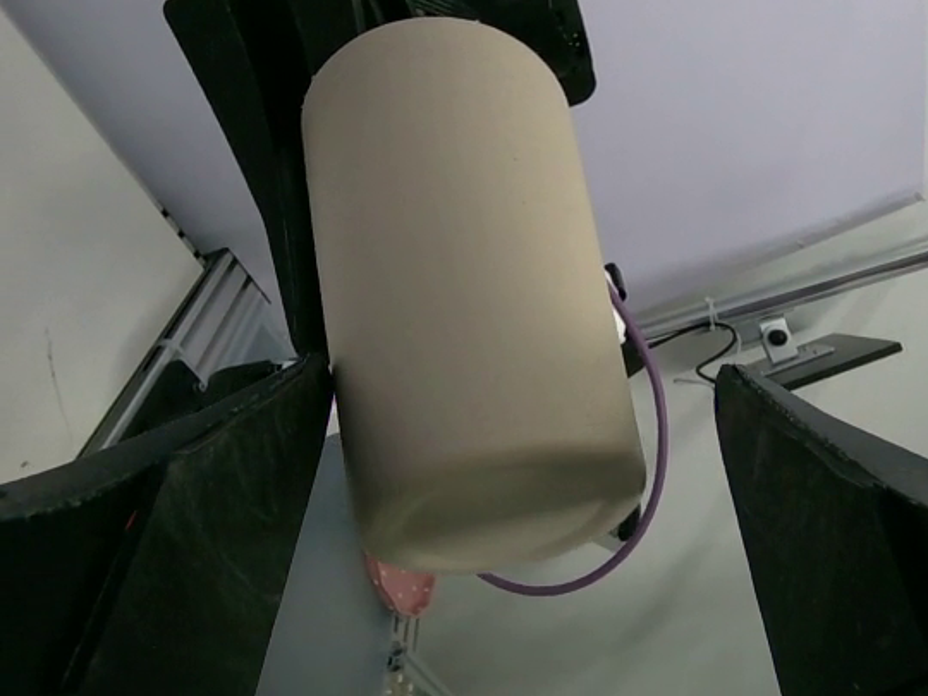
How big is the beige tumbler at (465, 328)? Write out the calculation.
Physical size ≈ 12.9 cm
Edges: (403, 23), (514, 562)
Apparent size = sqrt((514 - 403)^2 + (562 - 23)^2) = 550 px
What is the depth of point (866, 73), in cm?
77.5
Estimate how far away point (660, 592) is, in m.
1.513
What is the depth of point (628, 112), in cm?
76.6
